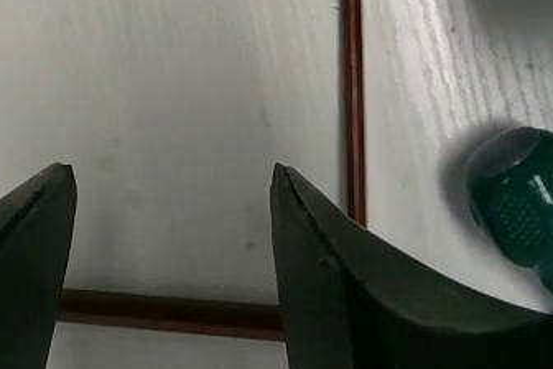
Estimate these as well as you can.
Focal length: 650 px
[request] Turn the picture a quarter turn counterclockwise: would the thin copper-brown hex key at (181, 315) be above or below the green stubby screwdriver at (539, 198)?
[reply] below
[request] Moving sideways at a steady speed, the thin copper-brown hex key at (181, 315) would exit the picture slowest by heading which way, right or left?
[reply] right
